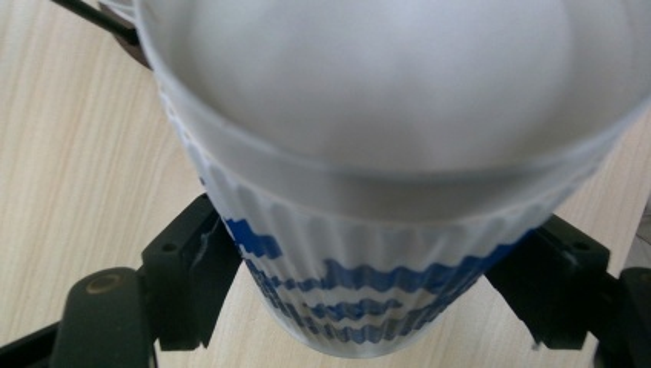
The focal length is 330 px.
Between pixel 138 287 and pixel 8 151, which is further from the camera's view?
pixel 8 151

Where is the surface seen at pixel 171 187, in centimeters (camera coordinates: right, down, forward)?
(-9.0, 0.2, 19.3)

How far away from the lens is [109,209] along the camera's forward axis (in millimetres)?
195

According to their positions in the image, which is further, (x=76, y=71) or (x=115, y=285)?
(x=76, y=71)

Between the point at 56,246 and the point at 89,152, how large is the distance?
0.198ft

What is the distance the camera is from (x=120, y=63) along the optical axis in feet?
0.621

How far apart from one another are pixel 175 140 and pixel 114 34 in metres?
0.060

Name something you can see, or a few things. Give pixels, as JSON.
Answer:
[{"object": "cup", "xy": [384, 253]}]

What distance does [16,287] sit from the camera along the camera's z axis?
19.9 centimetres

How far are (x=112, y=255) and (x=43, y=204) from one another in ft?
0.166

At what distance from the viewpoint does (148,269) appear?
60 mm

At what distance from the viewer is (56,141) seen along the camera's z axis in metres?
0.193

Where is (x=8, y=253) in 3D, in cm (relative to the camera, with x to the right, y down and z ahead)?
(-19.0, 4.2, 19.8)

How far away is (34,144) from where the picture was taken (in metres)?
0.194

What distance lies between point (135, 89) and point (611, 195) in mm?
274

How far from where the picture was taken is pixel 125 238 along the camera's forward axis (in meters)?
0.196

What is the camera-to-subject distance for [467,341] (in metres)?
0.192
